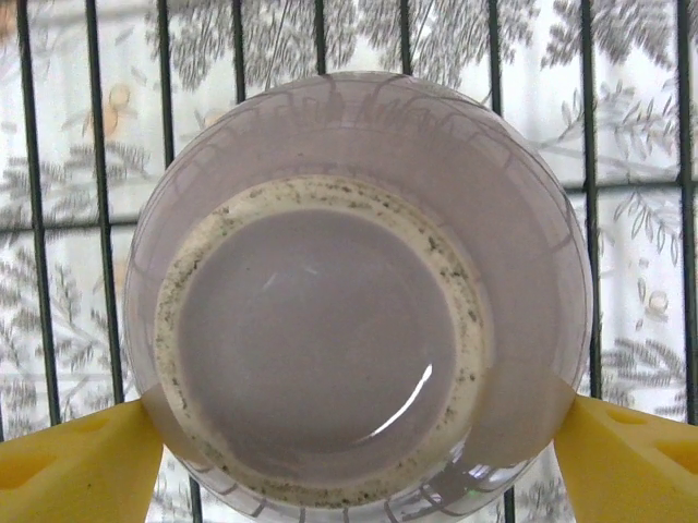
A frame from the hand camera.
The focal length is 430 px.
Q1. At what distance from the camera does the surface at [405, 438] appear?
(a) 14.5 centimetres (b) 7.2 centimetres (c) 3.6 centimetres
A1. (b)

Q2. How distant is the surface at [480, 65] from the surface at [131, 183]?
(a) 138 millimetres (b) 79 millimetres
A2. (a)

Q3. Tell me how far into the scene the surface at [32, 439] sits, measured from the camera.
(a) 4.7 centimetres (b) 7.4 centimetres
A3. (b)

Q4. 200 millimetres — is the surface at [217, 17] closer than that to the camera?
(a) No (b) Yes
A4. (b)

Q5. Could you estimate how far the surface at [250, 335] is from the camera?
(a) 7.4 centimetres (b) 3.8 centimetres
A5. (a)

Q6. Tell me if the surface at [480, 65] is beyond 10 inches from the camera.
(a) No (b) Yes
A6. (a)

